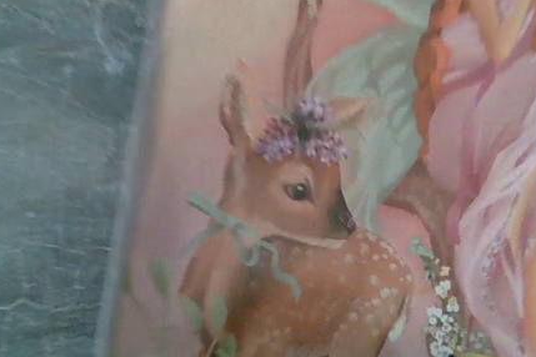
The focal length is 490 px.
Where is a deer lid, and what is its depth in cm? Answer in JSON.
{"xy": [281, 171], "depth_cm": 9.1}
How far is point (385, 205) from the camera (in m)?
0.099
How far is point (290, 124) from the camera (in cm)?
9.2
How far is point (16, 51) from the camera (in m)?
0.158
